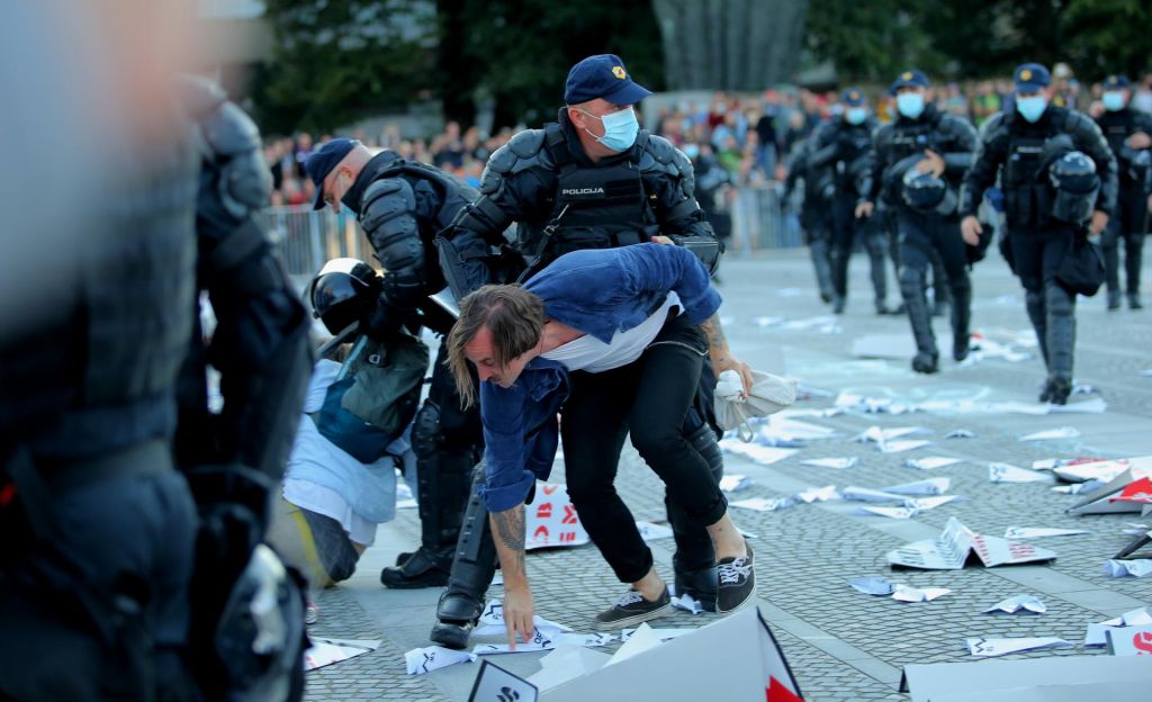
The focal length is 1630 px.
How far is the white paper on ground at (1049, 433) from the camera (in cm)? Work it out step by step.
Edge pixels: (1021, 437), (1079, 431)
Real size: about 31.0 cm
Apparent size = sqrt((1079 - 1021)^2 + (437 - 431)^2) = 58 px
Depth = focal length * real size / apparent size = 1630 * 31.0 / 58 = 871.2 cm
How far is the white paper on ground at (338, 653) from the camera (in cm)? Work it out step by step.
Edge pixels: (306, 651), (375, 650)
Real size: about 22.1 cm
Apparent size = sqrt((375 - 306)^2 + (651 - 650)^2) = 69 px
Depth = focal length * real size / apparent size = 1630 * 22.1 / 69 = 522.1 cm
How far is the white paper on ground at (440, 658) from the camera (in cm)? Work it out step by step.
Edge pixels: (406, 670), (476, 655)
Real size: about 22.3 cm
Apparent size = sqrt((476 - 406)^2 + (670 - 655)^2) = 72 px
Depth = focal length * real size / apparent size = 1630 * 22.3 / 72 = 504.8 cm
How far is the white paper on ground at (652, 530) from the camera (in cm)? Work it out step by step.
Edge pixels: (639, 532), (671, 530)
Real size: about 13.2 cm
Apparent size = sqrt((671 - 639)^2 + (532 - 530)^2) = 32 px
Depth = focal length * real size / apparent size = 1630 * 13.2 / 32 = 672.4 cm
